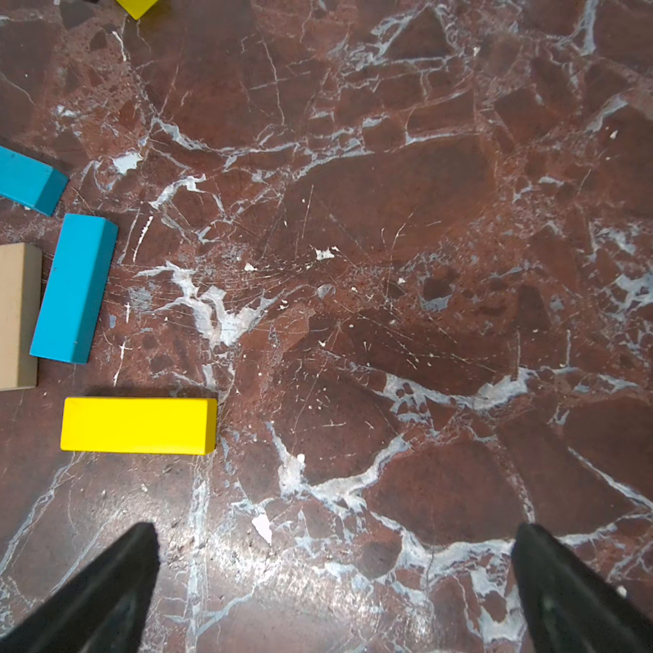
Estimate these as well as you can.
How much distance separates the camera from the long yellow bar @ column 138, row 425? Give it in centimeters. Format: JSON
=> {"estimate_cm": 22.0}
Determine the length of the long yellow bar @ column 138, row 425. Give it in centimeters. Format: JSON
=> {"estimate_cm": 9.6}
